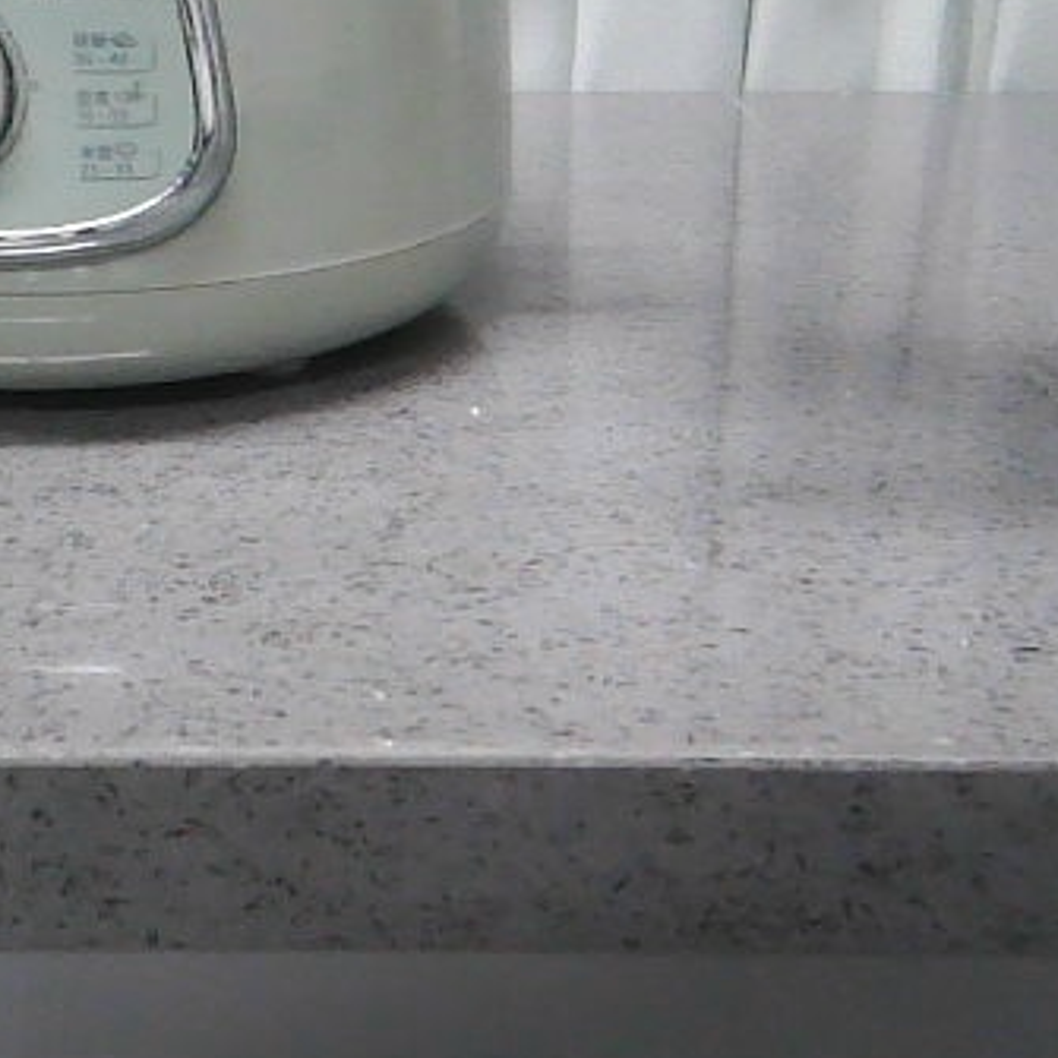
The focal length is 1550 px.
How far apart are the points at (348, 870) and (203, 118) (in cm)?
17.0
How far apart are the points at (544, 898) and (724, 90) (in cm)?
65.8
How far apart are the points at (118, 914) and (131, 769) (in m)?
0.029
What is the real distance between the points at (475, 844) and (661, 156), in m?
0.648
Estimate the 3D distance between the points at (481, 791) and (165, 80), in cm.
17.3
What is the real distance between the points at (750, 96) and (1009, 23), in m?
0.142
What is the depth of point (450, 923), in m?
0.262
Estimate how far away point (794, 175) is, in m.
0.842
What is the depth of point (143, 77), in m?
0.331
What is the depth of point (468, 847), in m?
0.256
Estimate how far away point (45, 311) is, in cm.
35.0
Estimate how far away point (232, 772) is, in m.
0.251
